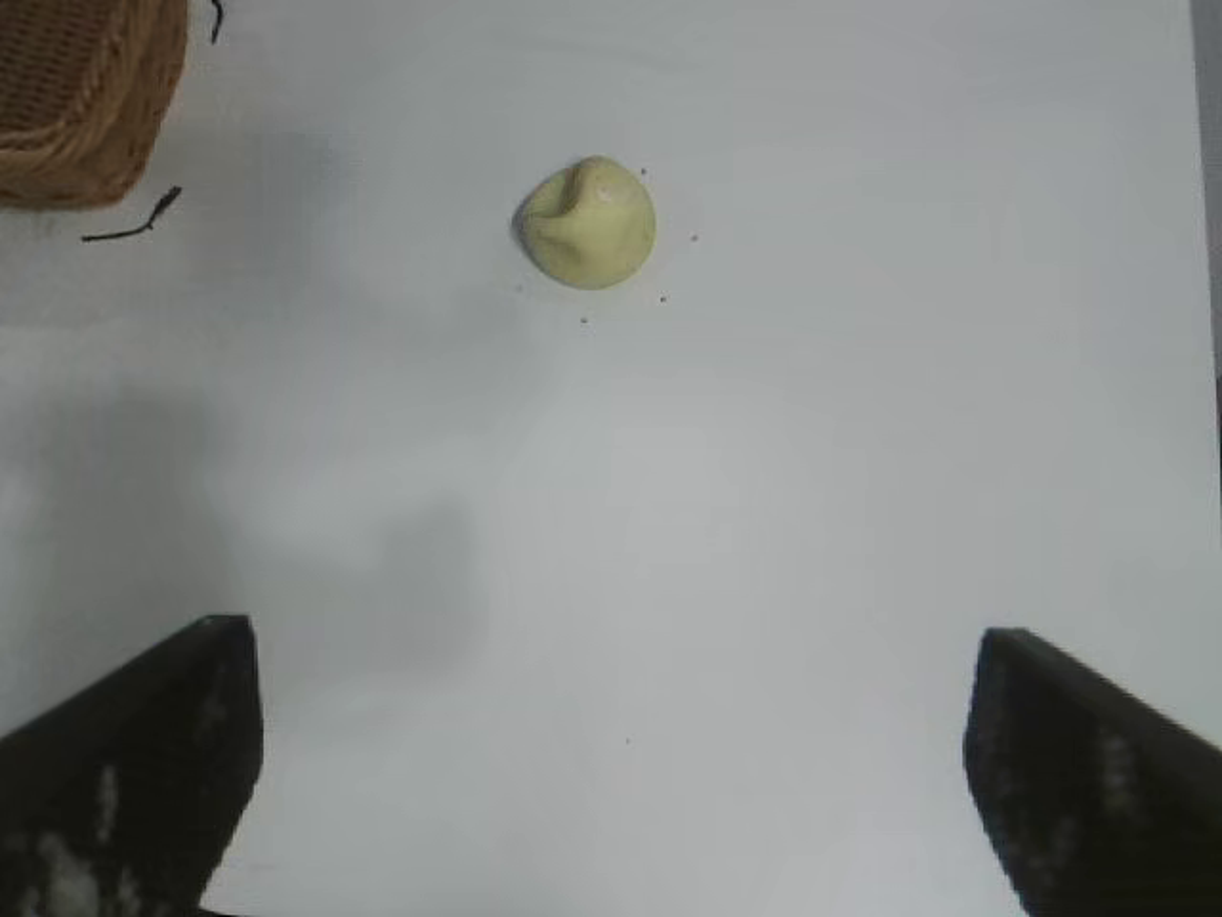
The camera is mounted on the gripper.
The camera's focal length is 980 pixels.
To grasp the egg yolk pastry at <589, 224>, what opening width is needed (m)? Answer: 0.061 m
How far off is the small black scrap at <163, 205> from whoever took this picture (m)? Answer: 0.452 m
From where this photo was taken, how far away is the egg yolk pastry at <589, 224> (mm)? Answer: 416 mm
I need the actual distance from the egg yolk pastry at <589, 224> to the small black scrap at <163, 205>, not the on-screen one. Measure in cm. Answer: 20.0 cm
